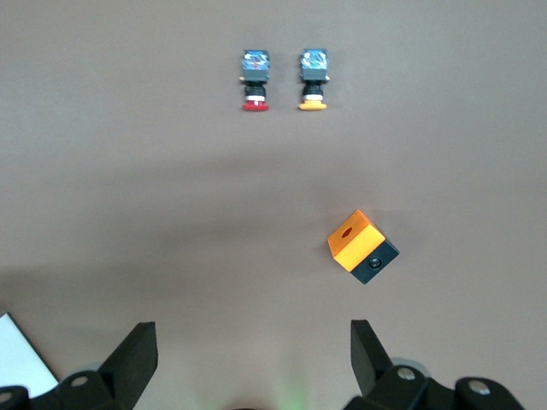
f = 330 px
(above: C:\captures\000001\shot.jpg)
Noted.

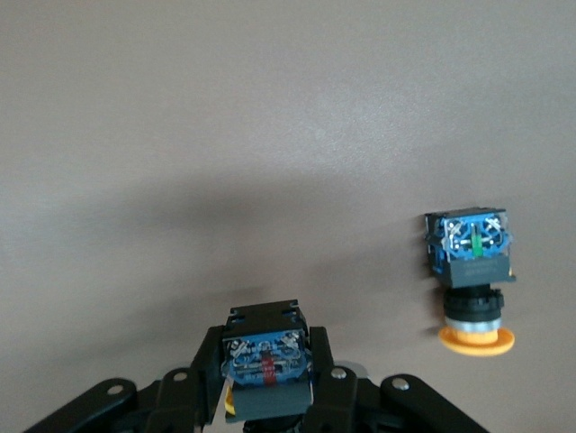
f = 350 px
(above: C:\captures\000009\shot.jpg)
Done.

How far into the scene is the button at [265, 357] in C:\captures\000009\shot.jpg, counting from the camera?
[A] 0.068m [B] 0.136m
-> [B]
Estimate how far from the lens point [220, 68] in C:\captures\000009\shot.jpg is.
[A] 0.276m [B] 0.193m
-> [B]
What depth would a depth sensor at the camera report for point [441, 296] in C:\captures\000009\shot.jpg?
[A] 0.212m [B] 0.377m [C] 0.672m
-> [A]
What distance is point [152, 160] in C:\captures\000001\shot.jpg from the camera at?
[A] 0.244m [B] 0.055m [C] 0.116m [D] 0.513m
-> [D]
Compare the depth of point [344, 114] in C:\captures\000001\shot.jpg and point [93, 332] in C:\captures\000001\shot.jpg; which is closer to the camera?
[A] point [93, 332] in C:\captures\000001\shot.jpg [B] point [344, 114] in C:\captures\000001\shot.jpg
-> [B]
